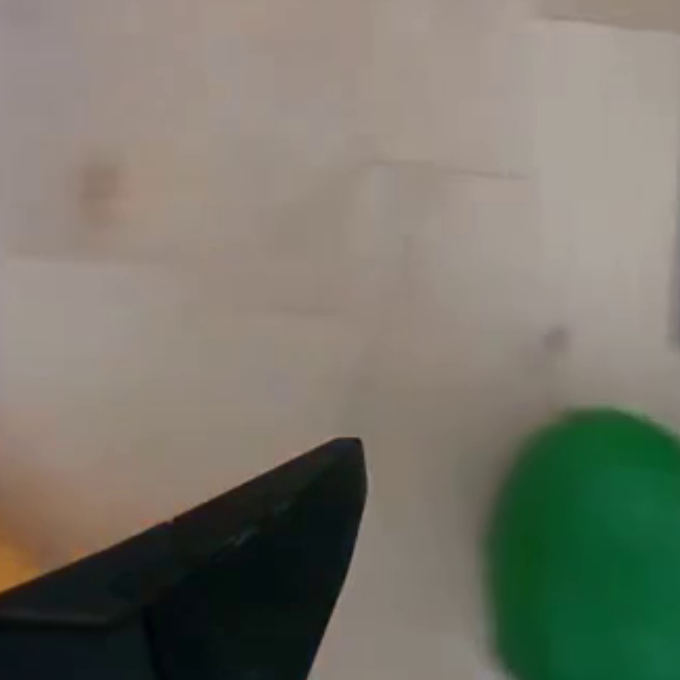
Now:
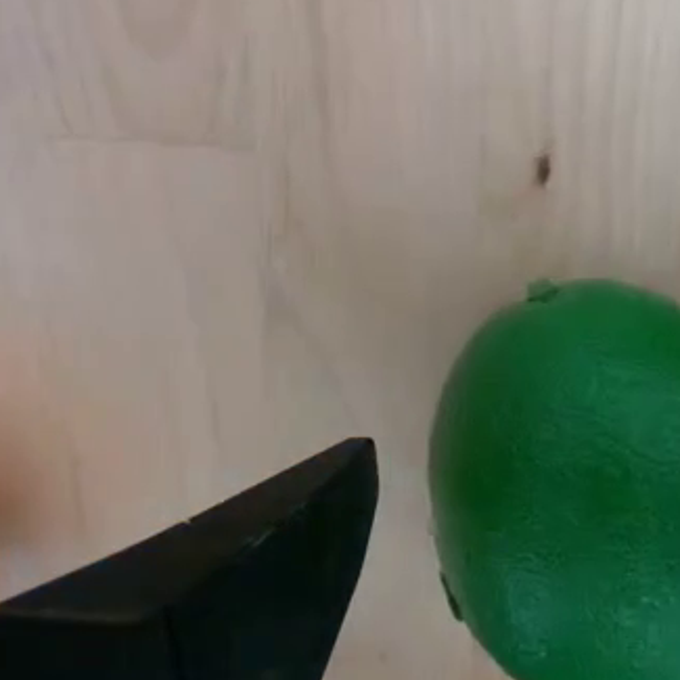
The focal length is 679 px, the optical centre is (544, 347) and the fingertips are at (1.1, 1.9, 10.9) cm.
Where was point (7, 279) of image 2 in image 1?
[125, 405]
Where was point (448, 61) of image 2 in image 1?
[492, 269]
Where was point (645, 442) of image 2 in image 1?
[643, 523]
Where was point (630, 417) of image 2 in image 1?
[634, 505]
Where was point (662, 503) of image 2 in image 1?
[657, 569]
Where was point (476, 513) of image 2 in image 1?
[516, 579]
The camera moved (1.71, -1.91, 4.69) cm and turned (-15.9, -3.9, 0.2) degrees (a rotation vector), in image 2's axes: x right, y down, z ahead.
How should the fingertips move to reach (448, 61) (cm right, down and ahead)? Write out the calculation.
Match in image 1: (492, 269)
Lens distortion: small
Corrected for the turn = (492, 269) rotated by (15.9, 3.9, -0.2) degrees = (536, 67)
Shift in x = 536 - 448 = 88 px
Pixels from centre = 536 - 544 = -8 px
Depth = (focal length * move right - pixels from centre * move ahead) / shift = (679 * 1.71 - (-8) * 4.69) / 88 = (1161.09 - (-37.52)) / 88 = 1198.61 / 88 = 13.6 cm
Right of the camera = (x - centre x) * depth / focal length = (448 - 544) * 13.6 / 679 = -1.9 cm
Down from the camera = (y - centre y) * depth / focal length = (61 - 347) * 13.6 / 679 = -5.7 cm
From the fingertips = (right, down, depth) - fingertips = (-1.9, -5.7, 13.6) - (1.1, 1.9, 10.9) = (-3.0, -7.6, 2.7) cm
Between the fingers? no
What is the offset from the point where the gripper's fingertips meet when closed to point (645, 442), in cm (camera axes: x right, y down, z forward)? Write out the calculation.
Match in image 1: (643, 523)
Lens distortion: small
Corrected for the turn = (643, 523) rotated by (15.9, 3.9, -0.2) degrees = (687, 331)
Shift in y = 331 - 442 = -111 px
Pixels from centre = 331 - 347 = -16 px
Depth = (focal length * move down - pixels from centre * move ahead) / shift = (679 * (-1.91) - (-16) * 4.69) / (-111) = (-1296.89 - (-75.04)) / (-111) = -1221.85 / (-111) = 11.0 cm
Right of the camera = (x - centre x) * depth / focal length = (645 - 544) * 11.0 / 679 = 1.6 cm
Down from the camera = (y - centre y) * depth / focal length = (442 - 347) * 11.0 / 679 = 1.5 cm
From the fingertips = (right, down, depth) - fingertips = (1.6, 1.5, 11.0) - (1.1, 1.9, 10.9) = (0.5, -0.4, 0.1) cm
Between the fingers? yes
